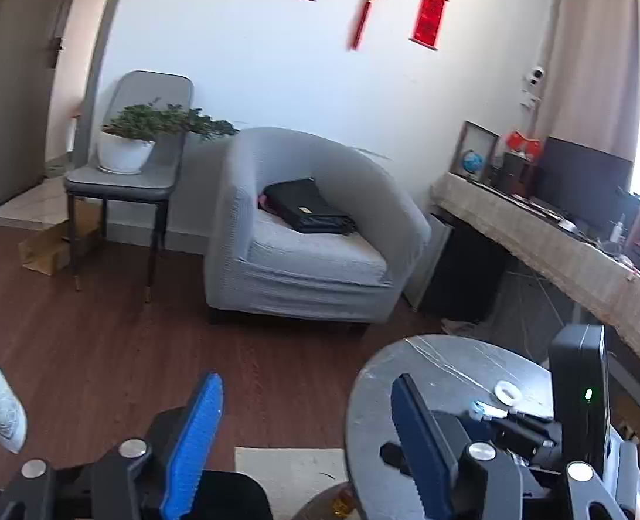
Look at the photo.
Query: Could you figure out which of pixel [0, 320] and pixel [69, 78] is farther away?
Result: Pixel [69, 78].
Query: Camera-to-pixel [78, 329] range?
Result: 3.2 ft.
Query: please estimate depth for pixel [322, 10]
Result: 4.3 ft.
